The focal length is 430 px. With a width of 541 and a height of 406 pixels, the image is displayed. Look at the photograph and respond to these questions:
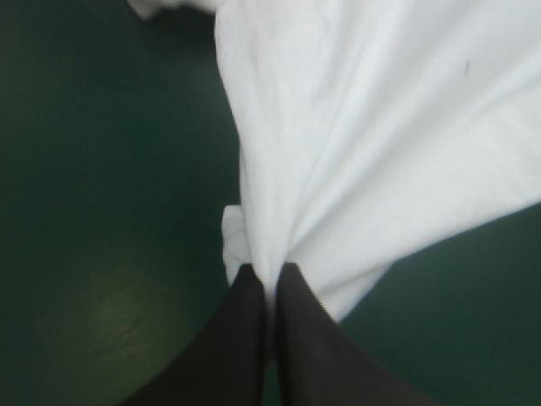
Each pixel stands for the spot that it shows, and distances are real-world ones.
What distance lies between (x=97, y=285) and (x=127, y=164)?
78 mm

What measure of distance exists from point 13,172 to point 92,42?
0.094 meters

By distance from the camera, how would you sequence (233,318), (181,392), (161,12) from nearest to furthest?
1. (181,392)
2. (233,318)
3. (161,12)

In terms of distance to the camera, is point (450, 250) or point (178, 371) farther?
point (450, 250)

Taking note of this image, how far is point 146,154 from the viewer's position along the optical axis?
26.6 cm

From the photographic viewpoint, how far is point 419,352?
270mm

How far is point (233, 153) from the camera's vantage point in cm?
26.7

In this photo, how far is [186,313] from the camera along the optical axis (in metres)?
0.275

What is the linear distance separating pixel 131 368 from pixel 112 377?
0.044ft

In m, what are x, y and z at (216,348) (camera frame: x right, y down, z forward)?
(-0.009, 0.026, 0.078)

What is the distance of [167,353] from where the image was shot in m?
0.275

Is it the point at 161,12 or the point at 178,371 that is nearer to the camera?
the point at 178,371

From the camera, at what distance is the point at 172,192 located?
269mm

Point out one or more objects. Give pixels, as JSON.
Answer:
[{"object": "T-shirt", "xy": [366, 123]}]

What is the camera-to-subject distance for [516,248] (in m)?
0.266

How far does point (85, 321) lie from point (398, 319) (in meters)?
0.193

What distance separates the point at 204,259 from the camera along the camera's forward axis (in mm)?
272

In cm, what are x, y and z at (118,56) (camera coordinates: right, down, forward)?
(-9.4, -9.0, 26.2)
